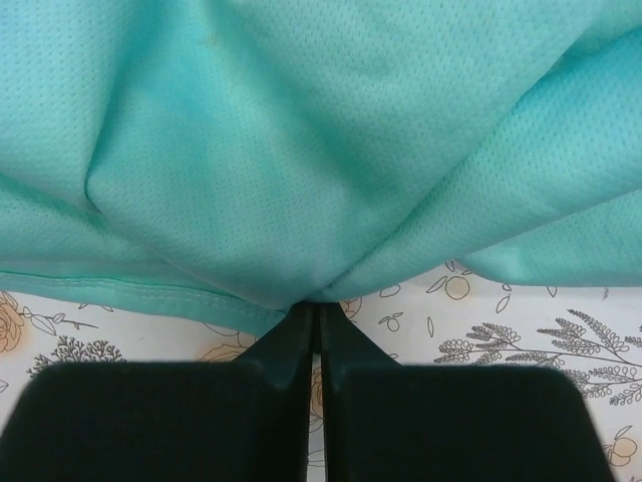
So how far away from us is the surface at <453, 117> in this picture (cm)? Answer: 8.4 cm
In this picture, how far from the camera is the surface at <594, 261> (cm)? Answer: 11.9 cm
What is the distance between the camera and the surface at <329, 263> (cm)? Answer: 11.4 cm
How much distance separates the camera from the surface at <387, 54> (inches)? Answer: 3.1 in
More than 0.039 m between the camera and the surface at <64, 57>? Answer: Yes
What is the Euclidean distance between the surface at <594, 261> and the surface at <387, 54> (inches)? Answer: 3.6 in
